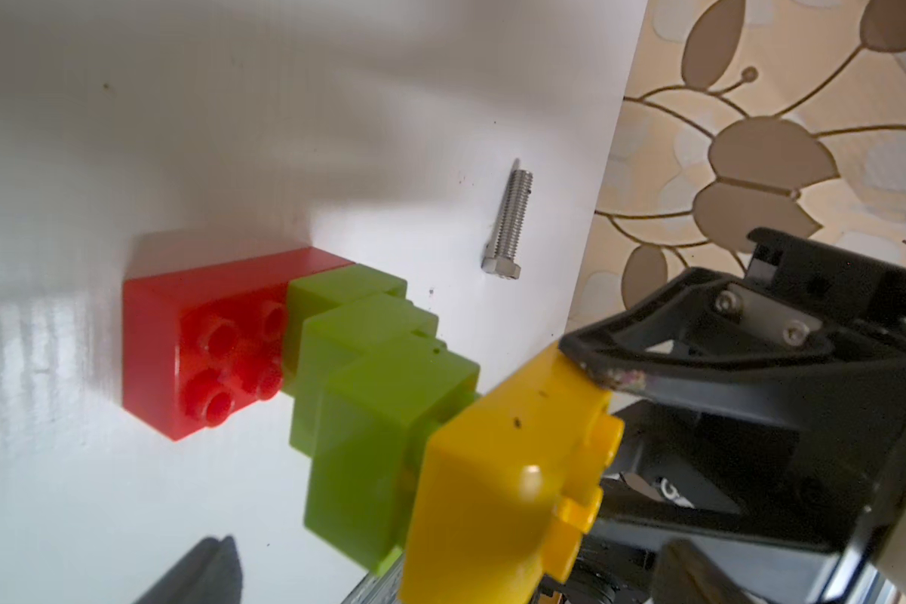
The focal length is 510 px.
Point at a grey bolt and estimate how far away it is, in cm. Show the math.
Pixel: (497, 262)
Edges: (499, 275), (514, 162)
Size in the image = √((514 − 499)² + (275 − 162)²) = 114 px
Real size ≈ 6.8 cm
Depth = focal length × real size ÷ size in the image = 510 × 6.8 ÷ 114 = 30.4 cm
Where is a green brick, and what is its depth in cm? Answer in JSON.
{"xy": [406, 387], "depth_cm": 9.7}
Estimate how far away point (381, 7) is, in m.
0.164
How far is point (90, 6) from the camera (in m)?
0.093
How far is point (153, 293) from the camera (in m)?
0.111
